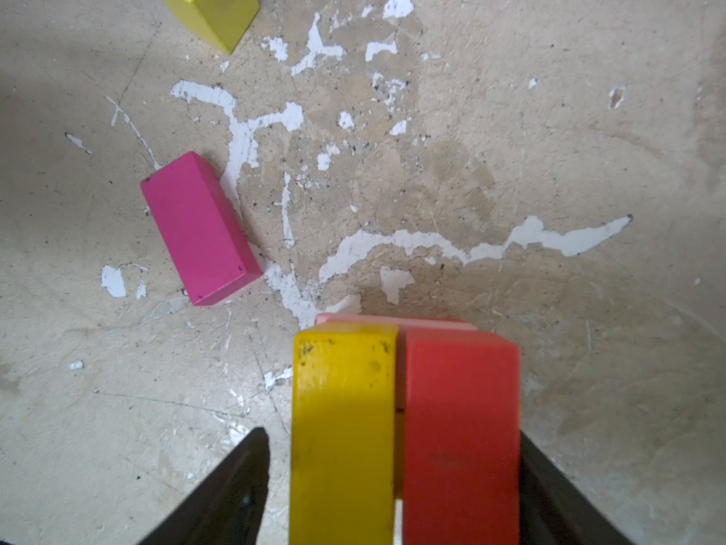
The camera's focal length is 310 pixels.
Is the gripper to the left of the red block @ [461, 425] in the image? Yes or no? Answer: yes
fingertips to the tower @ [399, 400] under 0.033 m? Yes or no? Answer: yes
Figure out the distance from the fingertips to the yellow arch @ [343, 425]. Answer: 20 mm
